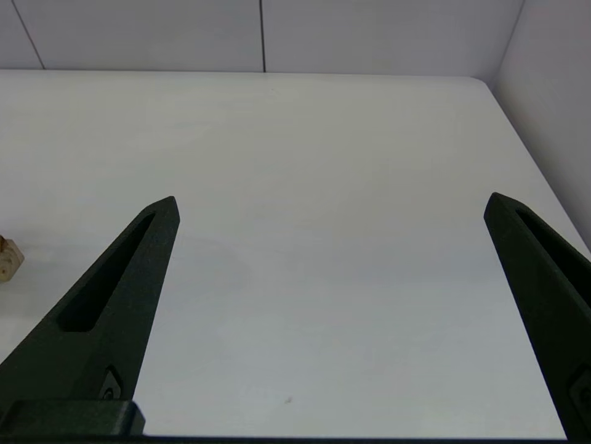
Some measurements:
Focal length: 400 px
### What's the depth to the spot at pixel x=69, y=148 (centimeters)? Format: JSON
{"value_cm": 55.5}

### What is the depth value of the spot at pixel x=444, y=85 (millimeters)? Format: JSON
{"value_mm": 701}

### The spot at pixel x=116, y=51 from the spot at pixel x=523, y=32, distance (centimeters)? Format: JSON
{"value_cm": 66.7}

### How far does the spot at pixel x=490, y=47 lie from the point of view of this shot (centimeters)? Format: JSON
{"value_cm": 66.0}

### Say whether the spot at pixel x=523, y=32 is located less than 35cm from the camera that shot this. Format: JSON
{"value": false}

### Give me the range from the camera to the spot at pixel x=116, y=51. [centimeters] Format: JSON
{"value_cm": 68.8}

